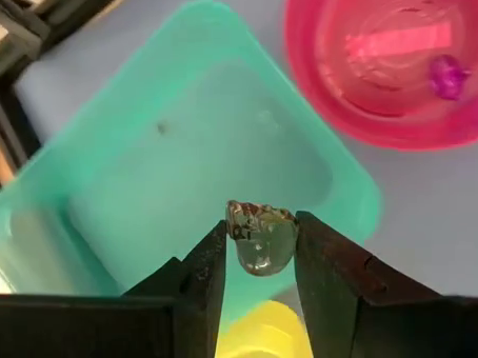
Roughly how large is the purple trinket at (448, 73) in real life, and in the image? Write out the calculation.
Real span ≈ 2.2 cm
Endpoints: (438, 96), (455, 58)
Span in pixels = √((455 − 438)² + (96 − 58)²) = 42 px
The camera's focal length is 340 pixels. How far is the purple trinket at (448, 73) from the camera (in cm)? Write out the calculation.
Distance from the camera = focal length × real span / span in pixels = 340 × 2.2 / 42 = 17.8 cm
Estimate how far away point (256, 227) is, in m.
0.099
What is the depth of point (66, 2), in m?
0.234
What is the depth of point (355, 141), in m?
0.200
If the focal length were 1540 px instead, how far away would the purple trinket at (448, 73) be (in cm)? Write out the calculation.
Distance from the camera = focal length × real span / span in pixels = 1540 × 2.2 / 42 = 80.7 cm
